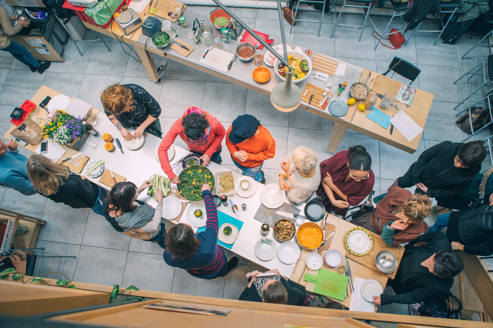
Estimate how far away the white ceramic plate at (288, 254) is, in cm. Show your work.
Endpoints: (276, 252), (300, 252)
Physical size ≈ 24.6 cm
Size in the image = 300 − 276 = 24 px
Focal length ≈ 240 px
Depth = focal length × physical size / size in the image = 240 × 24.6 / 24 = 246.0 cm
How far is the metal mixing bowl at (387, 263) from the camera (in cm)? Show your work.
Endpoints: (386, 250), (386, 273)
Physical size ≈ 23.3 cm
Size in the image = 273 − 250 = 23 px
Depth = focal length × physical size / size in the image = 240 × 23.3 / 23 = 243.1 cm
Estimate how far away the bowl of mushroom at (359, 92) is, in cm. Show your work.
Endpoints: (350, 91), (369, 91)
Physical size ≈ 26.3 cm
Size in the image = 369 − 350 = 19 px
Depth = focal length × physical size / size in the image = 240 × 26.3 / 19 = 332.2 cm
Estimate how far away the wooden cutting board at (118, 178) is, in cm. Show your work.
Endpoints: (104, 170), (125, 180)
Physical size ≈ 27.6 cm
Size in the image = √((125 − 104)² + (180 − 170)²) = 23 px
Depth = focal length × physical size / size in the image = 240 × 27.6 / 23 = 288.0 cm
